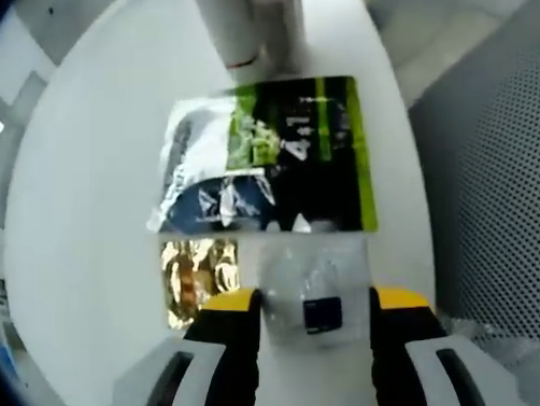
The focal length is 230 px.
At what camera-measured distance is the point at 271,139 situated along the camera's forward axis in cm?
15.1

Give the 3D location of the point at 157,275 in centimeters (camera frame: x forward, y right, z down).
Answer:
(15.0, -8.6, 5.3)

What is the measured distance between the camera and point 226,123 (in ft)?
0.536

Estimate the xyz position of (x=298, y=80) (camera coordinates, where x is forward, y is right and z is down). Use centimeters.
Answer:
(15.8, 1.9, -9.5)

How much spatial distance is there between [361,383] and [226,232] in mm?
132

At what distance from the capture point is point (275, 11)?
4.08 inches

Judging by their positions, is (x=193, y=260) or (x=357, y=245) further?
(x=193, y=260)

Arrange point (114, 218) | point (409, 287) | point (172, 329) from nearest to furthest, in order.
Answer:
point (409, 287)
point (172, 329)
point (114, 218)

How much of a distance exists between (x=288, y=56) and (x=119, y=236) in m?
0.200

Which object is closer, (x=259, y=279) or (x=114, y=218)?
(x=259, y=279)

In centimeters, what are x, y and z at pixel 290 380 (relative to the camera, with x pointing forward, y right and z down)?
(11.3, 0.8, 11.3)

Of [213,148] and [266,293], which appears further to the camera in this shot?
[213,148]

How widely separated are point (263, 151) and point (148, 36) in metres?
0.336

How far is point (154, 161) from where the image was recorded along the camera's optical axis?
0.177m

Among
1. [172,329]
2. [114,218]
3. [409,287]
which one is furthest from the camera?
[114,218]

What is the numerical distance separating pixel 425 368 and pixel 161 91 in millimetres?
278

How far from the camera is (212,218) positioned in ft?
0.487

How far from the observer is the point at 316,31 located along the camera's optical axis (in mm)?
177

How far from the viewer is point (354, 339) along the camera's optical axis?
11.2 centimetres

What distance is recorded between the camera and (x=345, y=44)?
0.165 m

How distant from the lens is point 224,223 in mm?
146

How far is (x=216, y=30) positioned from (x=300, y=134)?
3.56 inches

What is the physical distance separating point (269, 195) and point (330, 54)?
0.449ft
